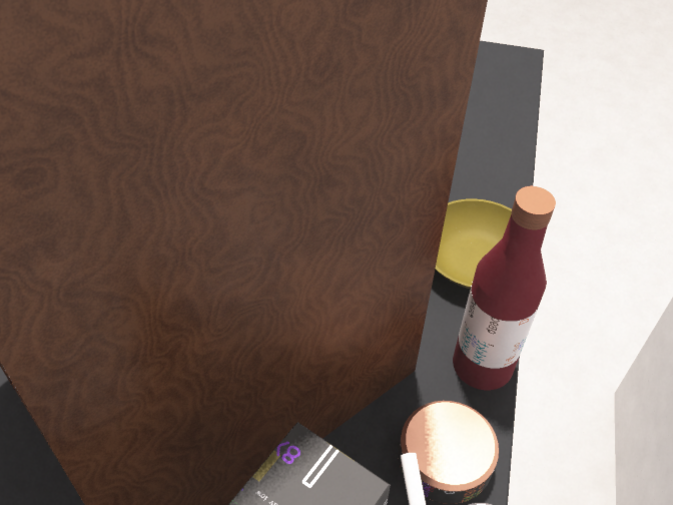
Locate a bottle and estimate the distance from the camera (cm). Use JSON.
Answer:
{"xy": [505, 295], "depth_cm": 61.7}

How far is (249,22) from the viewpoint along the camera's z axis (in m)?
0.325

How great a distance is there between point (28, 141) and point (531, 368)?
63.03 inches

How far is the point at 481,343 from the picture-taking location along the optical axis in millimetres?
672

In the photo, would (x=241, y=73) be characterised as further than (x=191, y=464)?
No

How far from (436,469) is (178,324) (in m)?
0.304

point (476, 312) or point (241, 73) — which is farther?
point (476, 312)

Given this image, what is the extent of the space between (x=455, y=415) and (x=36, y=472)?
0.374m

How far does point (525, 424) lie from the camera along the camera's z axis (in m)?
1.657

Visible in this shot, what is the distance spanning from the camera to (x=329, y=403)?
0.647 metres

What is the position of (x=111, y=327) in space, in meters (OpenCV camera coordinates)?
(-0.118, 0.039, 0.392)

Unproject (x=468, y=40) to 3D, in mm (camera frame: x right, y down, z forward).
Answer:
(78, -125, 443)

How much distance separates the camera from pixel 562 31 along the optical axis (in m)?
2.653

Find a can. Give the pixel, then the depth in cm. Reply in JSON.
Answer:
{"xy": [450, 450], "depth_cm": 64.6}

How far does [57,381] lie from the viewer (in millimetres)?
390

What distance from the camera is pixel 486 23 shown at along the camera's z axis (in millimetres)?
2675

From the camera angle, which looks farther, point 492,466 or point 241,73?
point 492,466

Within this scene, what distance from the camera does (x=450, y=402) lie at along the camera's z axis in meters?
0.676

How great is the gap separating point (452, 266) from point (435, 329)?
0.278 ft
